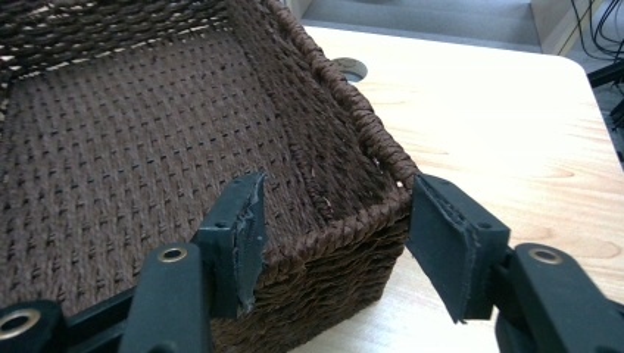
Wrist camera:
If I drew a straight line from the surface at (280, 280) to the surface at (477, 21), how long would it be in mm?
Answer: 1785 mm
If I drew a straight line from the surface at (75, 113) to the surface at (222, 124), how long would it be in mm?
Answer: 145 mm
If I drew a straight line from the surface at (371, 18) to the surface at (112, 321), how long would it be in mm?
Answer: 1727 mm
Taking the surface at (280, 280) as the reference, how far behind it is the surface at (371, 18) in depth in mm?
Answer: 1441 mm
